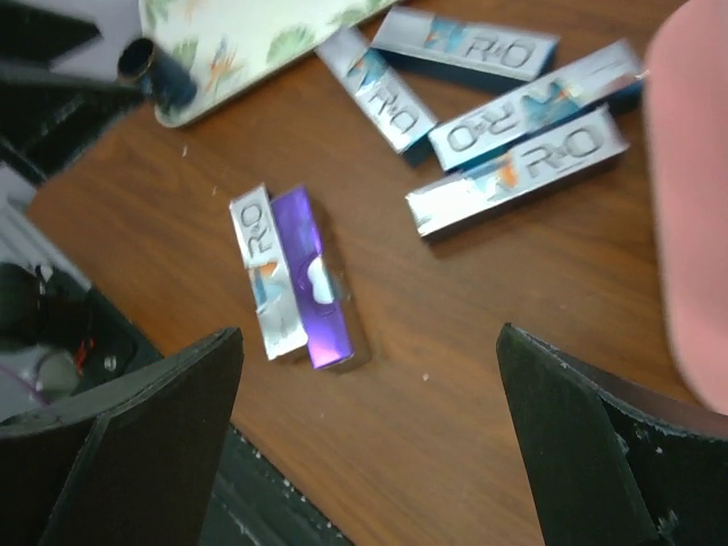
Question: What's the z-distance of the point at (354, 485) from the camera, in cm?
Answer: About 41.8cm.

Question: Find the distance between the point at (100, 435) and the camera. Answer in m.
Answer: The depth is 0.072m.

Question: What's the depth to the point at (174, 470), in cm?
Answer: 9.9cm from the camera.

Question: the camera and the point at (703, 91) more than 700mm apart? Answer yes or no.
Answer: No.

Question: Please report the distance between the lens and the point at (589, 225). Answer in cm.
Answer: 40.4cm.

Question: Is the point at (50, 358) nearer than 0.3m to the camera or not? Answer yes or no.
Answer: No.

